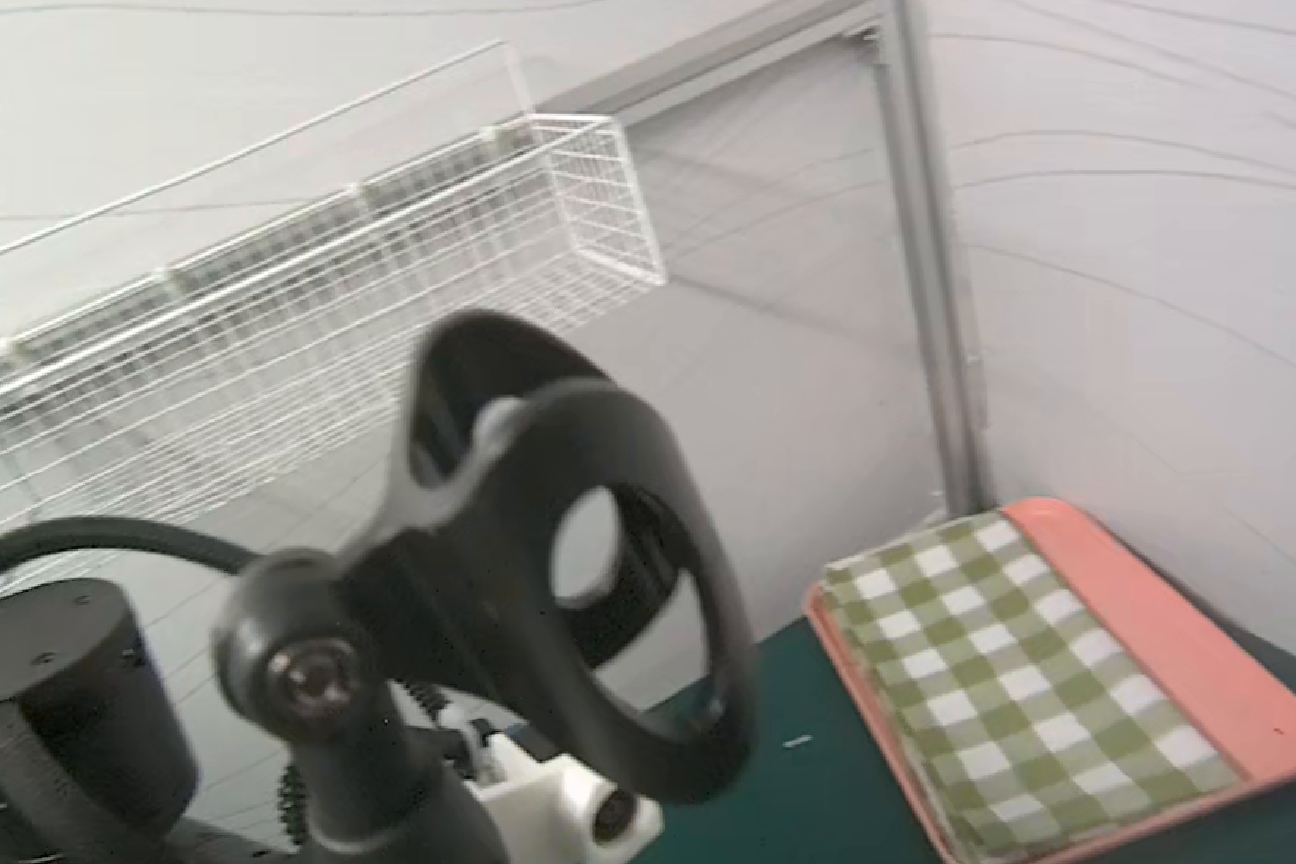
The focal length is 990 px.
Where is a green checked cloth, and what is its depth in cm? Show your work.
Pixel: (1053, 746)
Endpoints: (901, 743), (1111, 635)
Size in pixels = √((1111 - 901)² + (743 - 635)²) = 236 px
Real size ≈ 15.4 cm
Distance from the camera = focal length × real size / size in pixels = 990 × 15.4 / 236 = 64.6 cm
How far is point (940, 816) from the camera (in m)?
0.590
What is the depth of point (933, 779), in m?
0.612
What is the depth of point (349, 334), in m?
0.631
